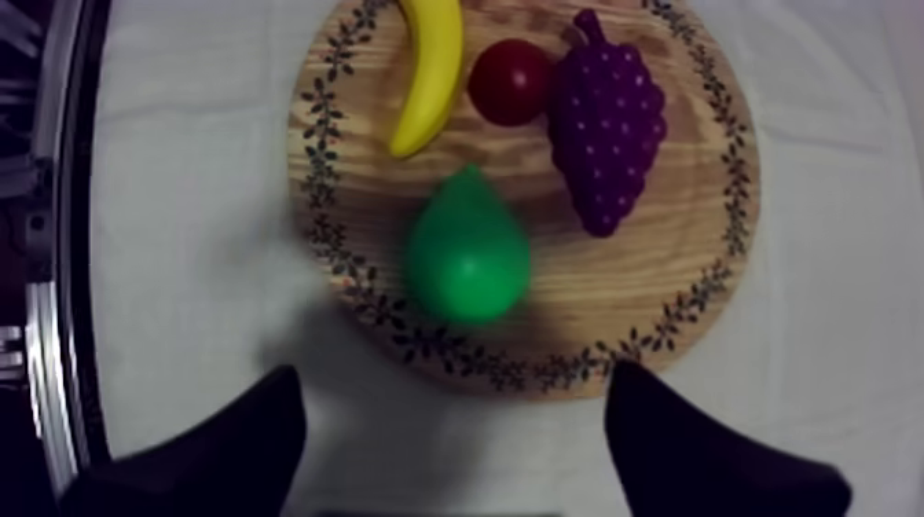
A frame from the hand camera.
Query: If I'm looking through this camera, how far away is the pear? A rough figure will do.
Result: 0.24 metres
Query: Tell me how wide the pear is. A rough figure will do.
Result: 0.06 metres
